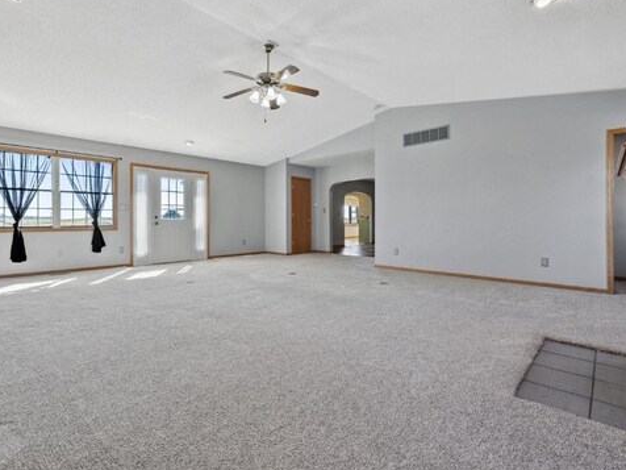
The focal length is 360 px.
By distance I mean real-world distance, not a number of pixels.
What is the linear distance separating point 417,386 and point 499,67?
156 inches

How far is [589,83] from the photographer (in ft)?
15.6

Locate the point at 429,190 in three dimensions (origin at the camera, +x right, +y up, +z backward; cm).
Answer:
(205, 81, -655)

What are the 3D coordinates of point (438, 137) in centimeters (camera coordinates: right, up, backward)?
(217, 172, -641)

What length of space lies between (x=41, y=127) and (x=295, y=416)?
641 centimetres

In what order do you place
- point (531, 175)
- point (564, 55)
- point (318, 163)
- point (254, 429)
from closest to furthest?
point (254, 429)
point (564, 55)
point (531, 175)
point (318, 163)

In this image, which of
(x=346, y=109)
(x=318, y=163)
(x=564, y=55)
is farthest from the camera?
(x=318, y=163)

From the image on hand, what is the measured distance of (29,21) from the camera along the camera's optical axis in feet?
10.4

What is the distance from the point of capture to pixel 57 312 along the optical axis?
3.55m

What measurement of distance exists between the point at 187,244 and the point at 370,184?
757 centimetres

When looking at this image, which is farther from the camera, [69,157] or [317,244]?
[317,244]

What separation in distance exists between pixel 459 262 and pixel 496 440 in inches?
191

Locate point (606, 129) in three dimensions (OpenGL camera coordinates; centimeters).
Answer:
(384, 140, -501)

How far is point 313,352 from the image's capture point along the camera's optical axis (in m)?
2.69

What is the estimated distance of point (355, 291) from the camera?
4933 millimetres

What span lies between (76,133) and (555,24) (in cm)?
693

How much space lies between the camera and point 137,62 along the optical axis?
418 centimetres

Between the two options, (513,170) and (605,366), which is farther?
(513,170)

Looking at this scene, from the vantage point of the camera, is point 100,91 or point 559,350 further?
point 100,91

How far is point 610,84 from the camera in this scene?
4.77 metres

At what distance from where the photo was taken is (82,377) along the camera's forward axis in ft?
7.05

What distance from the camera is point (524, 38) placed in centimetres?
363

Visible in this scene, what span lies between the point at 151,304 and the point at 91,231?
3.60m
